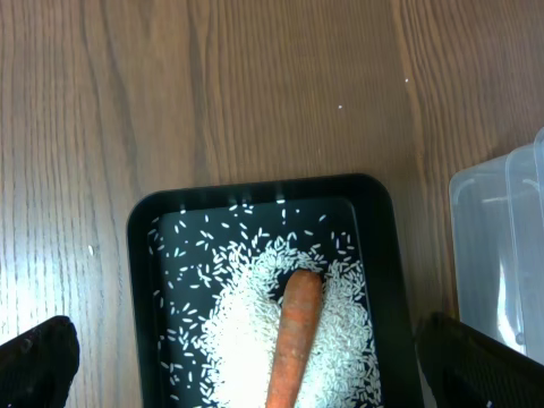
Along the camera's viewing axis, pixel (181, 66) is 29.3 cm out.
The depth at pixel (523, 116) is 37.1 cm.
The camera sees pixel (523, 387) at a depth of 6.4 cm.
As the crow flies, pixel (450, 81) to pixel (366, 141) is 10.9 cm.
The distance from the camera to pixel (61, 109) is 26.6 cm.
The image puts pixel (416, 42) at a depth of 35.2 cm.
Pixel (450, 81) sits 35.6 cm from the camera.
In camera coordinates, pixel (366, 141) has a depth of 32.5 cm.
